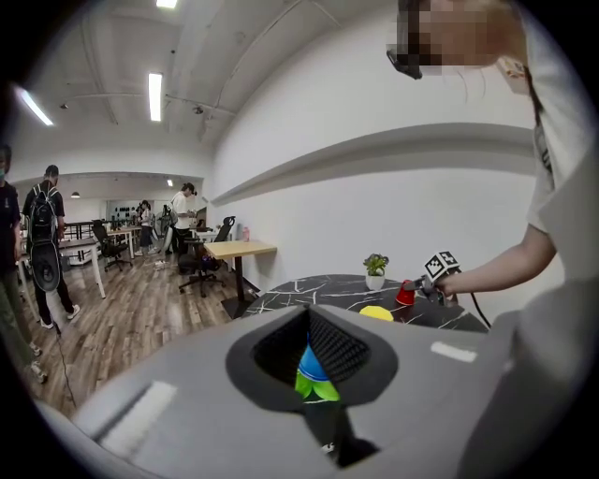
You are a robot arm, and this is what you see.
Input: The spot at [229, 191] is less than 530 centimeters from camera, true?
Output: Yes
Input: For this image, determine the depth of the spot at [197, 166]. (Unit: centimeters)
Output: 290.2 centimeters
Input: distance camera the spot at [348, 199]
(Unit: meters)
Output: 0.877 meters
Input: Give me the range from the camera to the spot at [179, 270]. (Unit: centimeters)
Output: 216.2 centimeters
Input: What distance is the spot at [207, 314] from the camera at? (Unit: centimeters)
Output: 122.5 centimeters
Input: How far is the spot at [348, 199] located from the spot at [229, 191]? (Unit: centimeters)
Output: 199.7 centimeters
